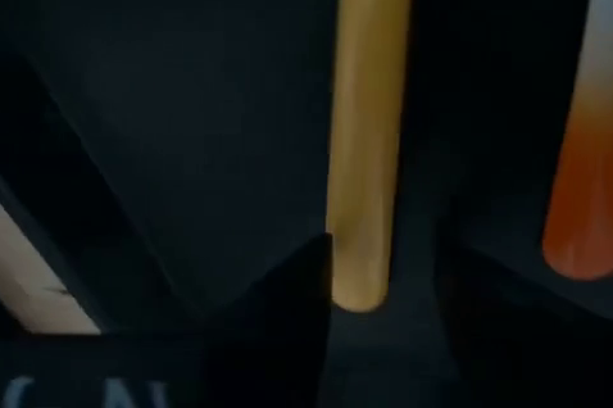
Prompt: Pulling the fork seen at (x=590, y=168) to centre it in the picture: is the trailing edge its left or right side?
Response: Right

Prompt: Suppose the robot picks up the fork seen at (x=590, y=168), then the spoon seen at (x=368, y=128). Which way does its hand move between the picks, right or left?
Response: Left

